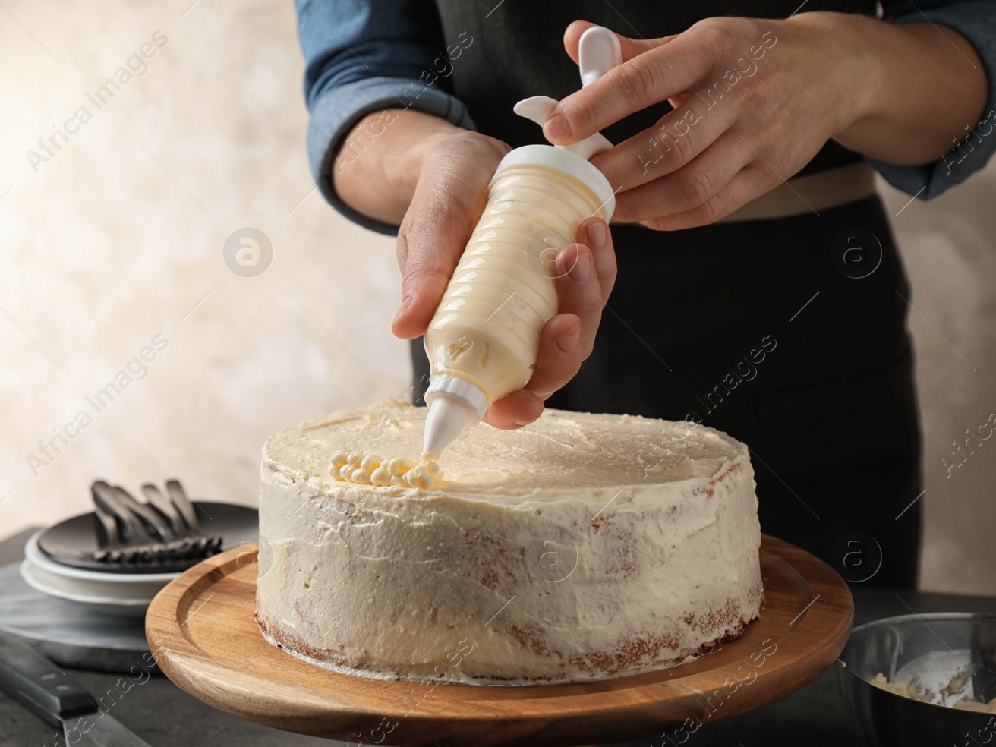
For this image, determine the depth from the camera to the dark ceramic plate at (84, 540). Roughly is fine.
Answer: Approximately 0.95 metres.
